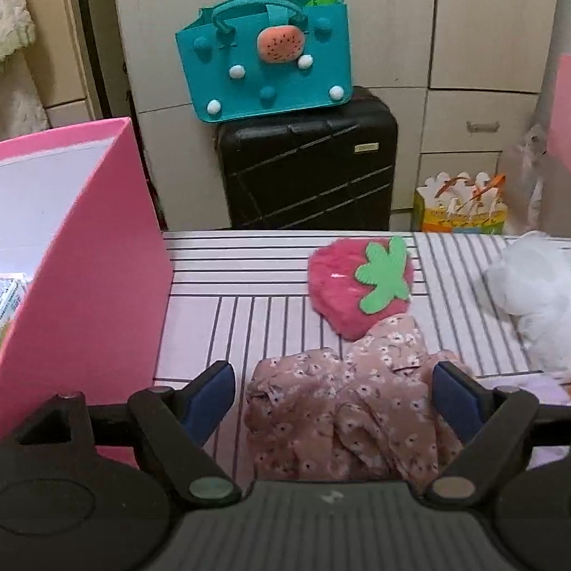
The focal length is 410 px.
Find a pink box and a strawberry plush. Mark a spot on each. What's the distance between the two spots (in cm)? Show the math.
Pink box: at (65, 285), depth ≈ 12.0 cm
Strawberry plush: at (361, 285), depth ≈ 20.7 cm
Gap across the image ≈ 10.6 cm
Depth gap = 20.7 - 12.0 = 8.7 cm
Total distance = √(gap across the image² + depth gap²) = √(10.6² + 8.7²) = 13.7 cm
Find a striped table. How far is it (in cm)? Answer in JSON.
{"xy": [270, 285], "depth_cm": 25.4}
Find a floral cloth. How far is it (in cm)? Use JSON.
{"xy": [353, 418], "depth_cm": 14.6}
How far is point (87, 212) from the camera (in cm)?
13.8
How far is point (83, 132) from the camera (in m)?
0.182
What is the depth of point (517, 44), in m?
0.862
